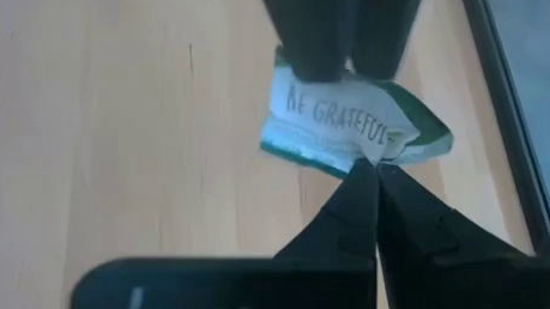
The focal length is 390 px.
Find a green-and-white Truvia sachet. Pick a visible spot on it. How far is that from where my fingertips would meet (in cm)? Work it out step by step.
Where the fingertips would meet: at (366, 187), depth ≈ 10.9 cm
Green-and-white Truvia sachet: at (355, 117), depth ≈ 10.6 cm
Ahead = object depth - fingertip depth = 10.6 - 10.9 = -0.3 cm
Right of the fingertips ≈ -0.3 cm
Down from the fingertips ≈ -1.9 cm
Distance = √(ahead² + right² + down²) = √((-0.3)² + (-0.3)² + (-1.9)²) = 1.9 cm
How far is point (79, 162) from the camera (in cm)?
22.1
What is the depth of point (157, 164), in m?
0.241
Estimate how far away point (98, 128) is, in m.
0.232
